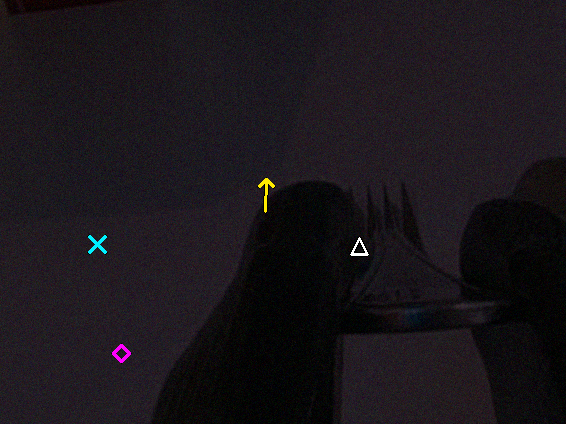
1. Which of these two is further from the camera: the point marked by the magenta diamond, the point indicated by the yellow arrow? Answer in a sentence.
Of the point marked by the magenta diamond and the point indicated by the yellow arrow, the more distant from the viewpoint is the point indicated by the yellow arrow.
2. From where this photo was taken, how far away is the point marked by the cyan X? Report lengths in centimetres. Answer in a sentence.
The point marked by the cyan X lies at roughly 26.7 cm from the camera.
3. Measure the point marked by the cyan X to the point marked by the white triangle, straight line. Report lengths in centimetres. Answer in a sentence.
The distance separating the point marked by the cyan X and the point marked by the white triangle is roughly 18.9 cm.
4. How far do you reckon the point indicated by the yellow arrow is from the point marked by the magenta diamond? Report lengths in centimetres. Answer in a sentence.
The Euclidean distance from the point indicated by the yellow arrow to the point marked by the magenta diamond measures 10.4 cm.
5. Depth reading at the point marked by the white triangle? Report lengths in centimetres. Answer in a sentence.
The distance between the camera and the point marked by the white triangle comes out to 9.3 cm.
